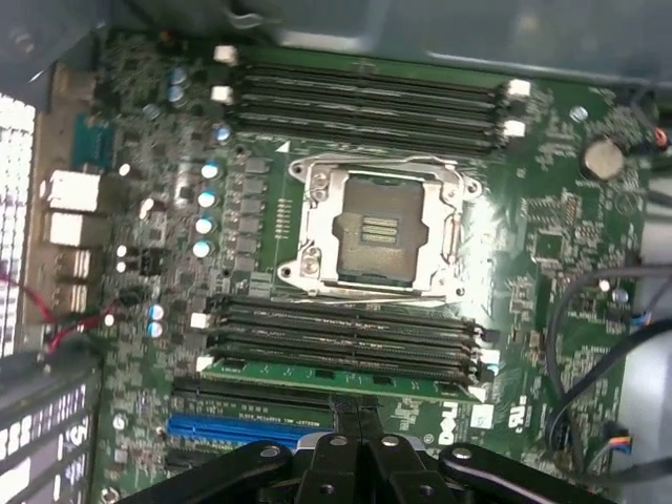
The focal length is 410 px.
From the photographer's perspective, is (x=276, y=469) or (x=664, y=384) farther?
(x=664, y=384)

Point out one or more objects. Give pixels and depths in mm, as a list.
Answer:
- CPU socket (377, 233): 220 mm
- ram (336, 374): 214 mm

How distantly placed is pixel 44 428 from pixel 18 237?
0.087 meters

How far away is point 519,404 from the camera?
0.226 metres

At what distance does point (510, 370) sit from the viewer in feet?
0.738

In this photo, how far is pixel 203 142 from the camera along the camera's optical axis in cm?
22.2

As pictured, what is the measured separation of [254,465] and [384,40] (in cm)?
19.9

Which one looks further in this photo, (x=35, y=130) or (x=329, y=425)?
(x=329, y=425)

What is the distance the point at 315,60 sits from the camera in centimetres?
21.9

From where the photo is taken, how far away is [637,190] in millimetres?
224

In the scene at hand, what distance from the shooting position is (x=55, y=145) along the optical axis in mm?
198

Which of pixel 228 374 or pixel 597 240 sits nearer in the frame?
pixel 228 374

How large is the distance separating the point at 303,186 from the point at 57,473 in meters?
0.187

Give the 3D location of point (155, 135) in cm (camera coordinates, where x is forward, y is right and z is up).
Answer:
(22.2, -9.7, 6.5)

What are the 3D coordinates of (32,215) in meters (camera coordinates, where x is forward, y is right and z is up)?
(0.188, -0.139, 0.019)

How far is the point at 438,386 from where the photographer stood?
0.209 metres

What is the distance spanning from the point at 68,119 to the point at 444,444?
0.260 meters

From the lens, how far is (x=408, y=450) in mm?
103
